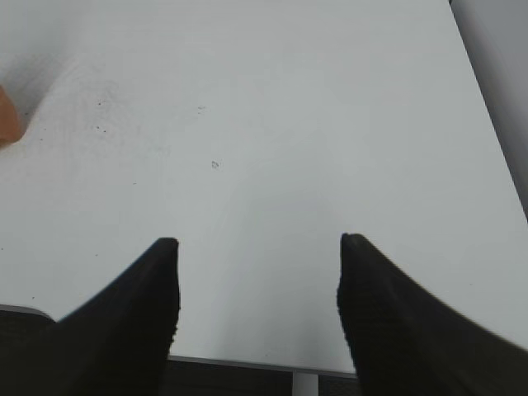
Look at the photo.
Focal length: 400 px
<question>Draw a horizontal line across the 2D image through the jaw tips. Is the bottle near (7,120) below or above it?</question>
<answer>above</answer>
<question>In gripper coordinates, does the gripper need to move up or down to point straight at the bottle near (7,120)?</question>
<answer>down</answer>
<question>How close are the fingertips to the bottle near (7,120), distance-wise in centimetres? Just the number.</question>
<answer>37.1</answer>
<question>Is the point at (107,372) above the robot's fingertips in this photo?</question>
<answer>no</answer>
